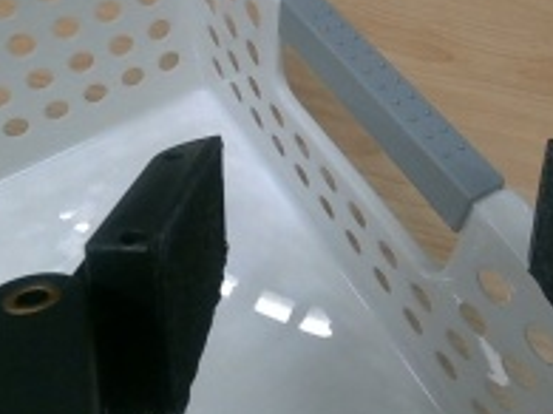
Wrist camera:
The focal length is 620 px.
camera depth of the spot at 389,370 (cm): 19.3
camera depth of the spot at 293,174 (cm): 21.5
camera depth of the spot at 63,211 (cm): 23.2
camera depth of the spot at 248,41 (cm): 20.3
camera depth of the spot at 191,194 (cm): 8.3
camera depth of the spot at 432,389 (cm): 18.7
